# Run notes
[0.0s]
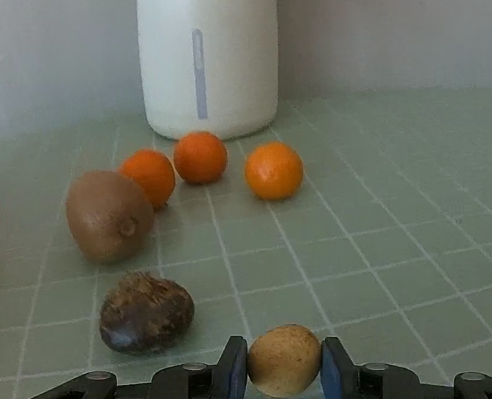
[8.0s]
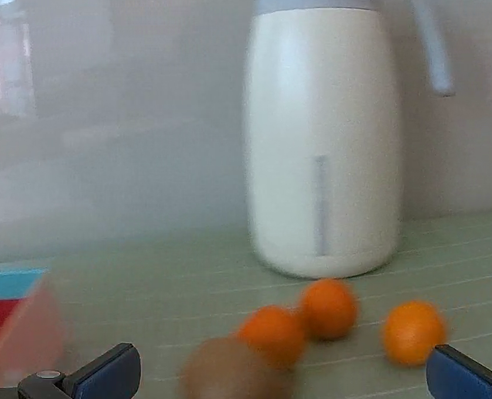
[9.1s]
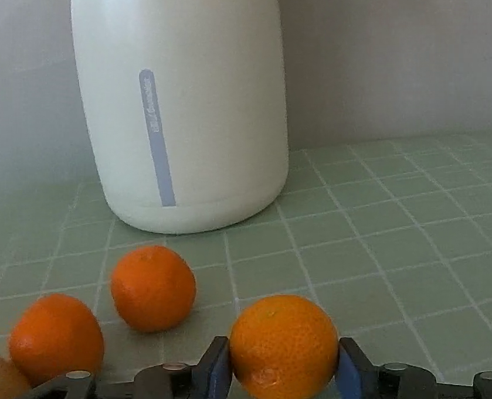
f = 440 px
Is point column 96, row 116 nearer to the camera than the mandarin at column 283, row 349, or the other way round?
the mandarin at column 283, row 349
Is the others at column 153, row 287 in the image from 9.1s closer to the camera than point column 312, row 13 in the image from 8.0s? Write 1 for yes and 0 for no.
1
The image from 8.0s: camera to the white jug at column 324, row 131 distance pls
roughly 314 millimetres
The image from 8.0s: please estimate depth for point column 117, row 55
roughly 423 millimetres
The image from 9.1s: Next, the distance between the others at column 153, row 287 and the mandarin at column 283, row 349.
roughly 83 millimetres
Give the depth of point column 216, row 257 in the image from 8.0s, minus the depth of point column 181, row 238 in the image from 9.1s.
147 millimetres
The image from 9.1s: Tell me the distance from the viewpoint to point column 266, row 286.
roughly 220 millimetres
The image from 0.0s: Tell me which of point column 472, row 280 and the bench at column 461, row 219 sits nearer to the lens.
point column 472, row 280
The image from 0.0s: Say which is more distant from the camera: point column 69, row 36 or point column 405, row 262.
point column 69, row 36
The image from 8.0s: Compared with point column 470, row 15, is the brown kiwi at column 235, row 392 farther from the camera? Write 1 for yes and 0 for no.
0
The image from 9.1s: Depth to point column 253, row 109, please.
roughly 252 millimetres
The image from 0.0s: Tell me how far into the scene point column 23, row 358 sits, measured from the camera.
roughly 184 millimetres
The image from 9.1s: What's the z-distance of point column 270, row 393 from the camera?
roughly 123 millimetres
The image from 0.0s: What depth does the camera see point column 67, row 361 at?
roughly 183 millimetres
